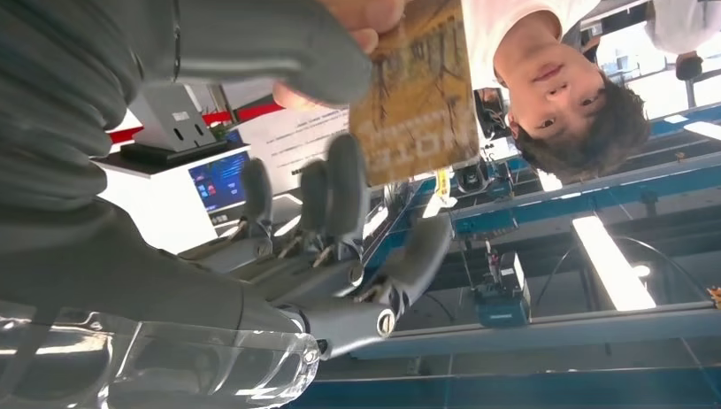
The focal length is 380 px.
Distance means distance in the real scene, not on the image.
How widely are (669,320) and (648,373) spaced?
32.9 centimetres

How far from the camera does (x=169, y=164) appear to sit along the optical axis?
53.99 inches

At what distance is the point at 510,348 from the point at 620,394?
1.857ft

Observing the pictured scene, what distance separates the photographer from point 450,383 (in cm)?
198.3

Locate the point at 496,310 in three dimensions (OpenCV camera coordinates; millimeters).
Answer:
(724, 562, 2005)

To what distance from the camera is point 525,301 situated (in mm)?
1958

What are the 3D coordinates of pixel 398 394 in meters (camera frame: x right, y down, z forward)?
(0.214, 1.067, 2.119)

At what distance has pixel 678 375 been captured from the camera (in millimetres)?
1527

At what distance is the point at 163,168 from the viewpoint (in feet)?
4.390

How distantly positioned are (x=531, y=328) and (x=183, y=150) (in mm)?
1903

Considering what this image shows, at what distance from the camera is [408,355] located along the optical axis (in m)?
2.389

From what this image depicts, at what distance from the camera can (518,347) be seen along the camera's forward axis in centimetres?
208.3

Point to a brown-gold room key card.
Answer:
(418, 97)

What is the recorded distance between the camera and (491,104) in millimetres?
1854

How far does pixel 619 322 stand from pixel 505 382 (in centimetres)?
63.5
